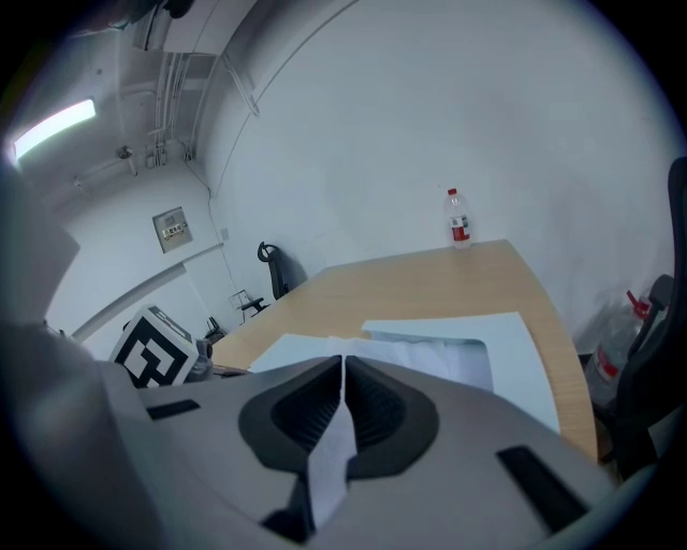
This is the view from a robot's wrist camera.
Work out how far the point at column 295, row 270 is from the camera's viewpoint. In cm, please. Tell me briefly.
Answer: It's roughly 134.0 cm from the lens.
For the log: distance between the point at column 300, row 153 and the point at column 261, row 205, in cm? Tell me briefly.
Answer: That's roughly 62.3 cm.
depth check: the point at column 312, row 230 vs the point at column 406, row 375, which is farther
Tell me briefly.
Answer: That would be the point at column 312, row 230.
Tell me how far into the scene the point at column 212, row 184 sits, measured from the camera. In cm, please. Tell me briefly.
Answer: 161.7 cm.
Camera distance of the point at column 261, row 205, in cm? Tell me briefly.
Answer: 121.4 cm from the camera.
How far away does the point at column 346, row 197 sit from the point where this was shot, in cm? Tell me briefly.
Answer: The point at column 346, row 197 sits about 78.8 cm away.
